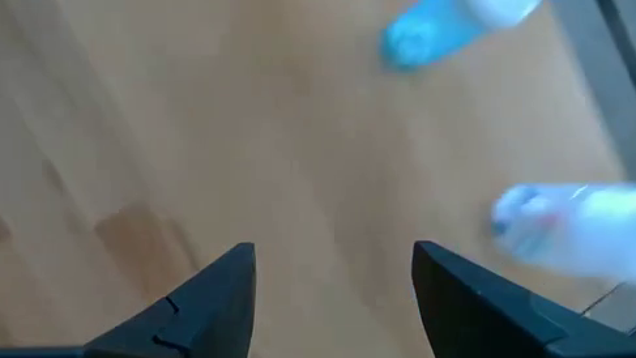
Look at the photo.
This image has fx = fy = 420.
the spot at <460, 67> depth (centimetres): 19
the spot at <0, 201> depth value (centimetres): 26
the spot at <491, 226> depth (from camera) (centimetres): 20
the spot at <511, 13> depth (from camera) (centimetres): 13
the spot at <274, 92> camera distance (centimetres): 17
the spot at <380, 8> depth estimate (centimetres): 18
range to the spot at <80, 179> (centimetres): 28
